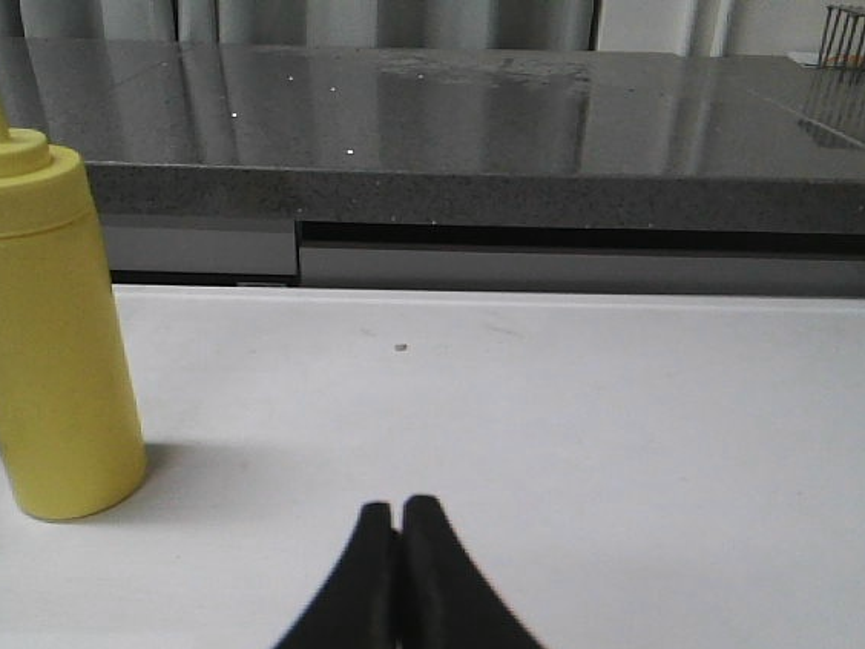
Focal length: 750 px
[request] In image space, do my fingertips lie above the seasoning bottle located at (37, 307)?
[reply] no
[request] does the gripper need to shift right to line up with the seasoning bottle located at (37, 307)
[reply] no
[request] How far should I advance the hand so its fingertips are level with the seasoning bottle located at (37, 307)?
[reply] 0.19m
